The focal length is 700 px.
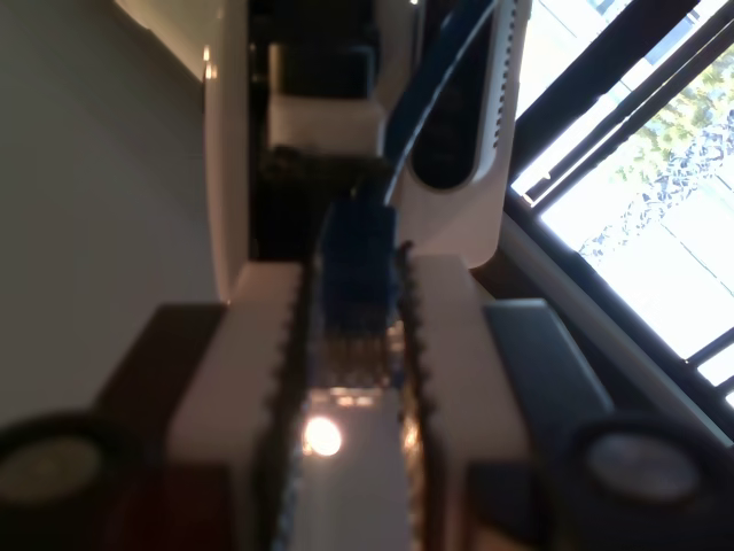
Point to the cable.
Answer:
[348, 235]

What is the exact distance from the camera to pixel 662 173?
9.020ft

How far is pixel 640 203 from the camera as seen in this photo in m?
2.804

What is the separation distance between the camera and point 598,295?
9.068 feet

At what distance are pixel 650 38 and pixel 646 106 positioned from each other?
0.425m

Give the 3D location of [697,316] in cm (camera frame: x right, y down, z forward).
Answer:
(130.8, 14.2, 276.3)

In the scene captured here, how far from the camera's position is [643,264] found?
283.0 centimetres

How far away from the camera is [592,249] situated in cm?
286.5

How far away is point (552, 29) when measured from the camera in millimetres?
2777

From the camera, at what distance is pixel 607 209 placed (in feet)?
9.155

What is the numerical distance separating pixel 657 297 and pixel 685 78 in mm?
880

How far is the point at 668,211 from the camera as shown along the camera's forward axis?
2.808m

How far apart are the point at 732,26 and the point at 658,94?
294 millimetres

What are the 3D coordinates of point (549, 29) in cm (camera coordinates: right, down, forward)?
(73.2, -98.9, 277.8)

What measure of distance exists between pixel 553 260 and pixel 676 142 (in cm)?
63.2
